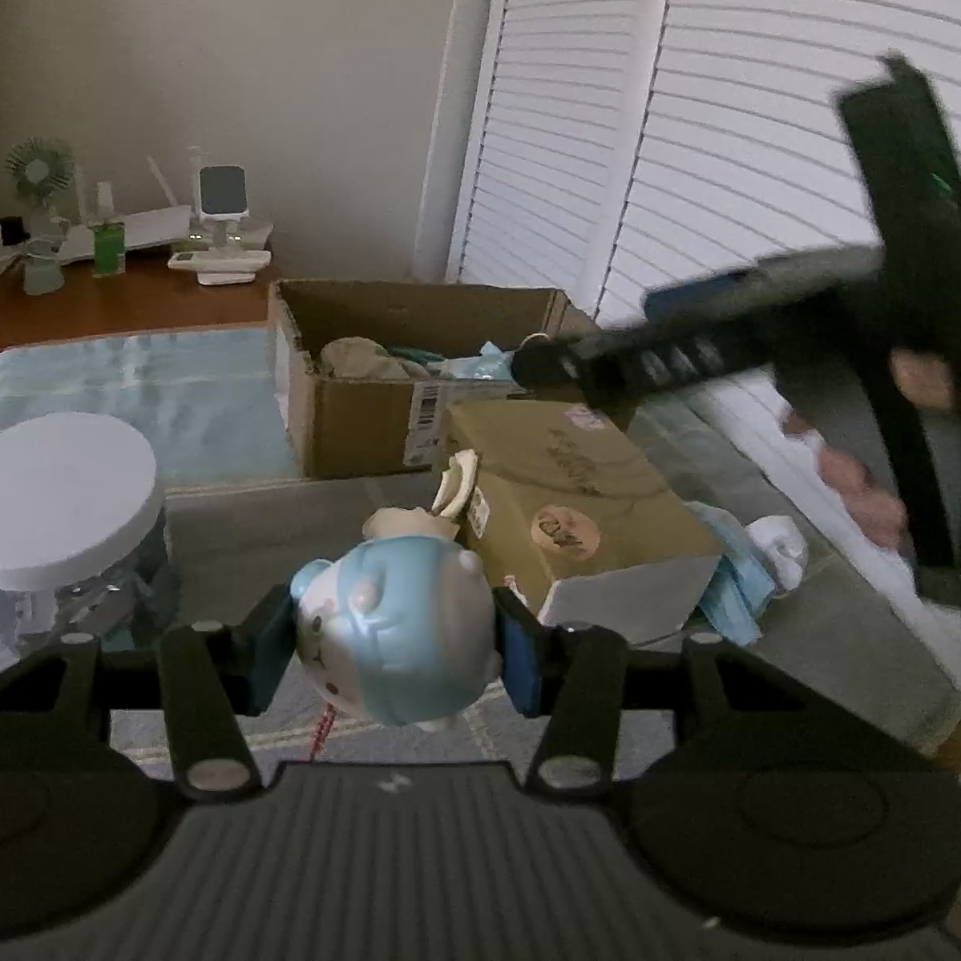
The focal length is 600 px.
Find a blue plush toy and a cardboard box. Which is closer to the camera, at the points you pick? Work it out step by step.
Blue plush toy: pixel (398, 619), depth ≈ 11.7 cm
Cardboard box: pixel (571, 521), depth ≈ 24.1 cm
Comparison: 11.7 < 24.1
Closer to the camera: blue plush toy
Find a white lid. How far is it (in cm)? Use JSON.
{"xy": [60, 495], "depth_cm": 20.6}
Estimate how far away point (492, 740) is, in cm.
22.0
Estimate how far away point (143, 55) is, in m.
0.71
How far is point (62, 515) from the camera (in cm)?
19.8
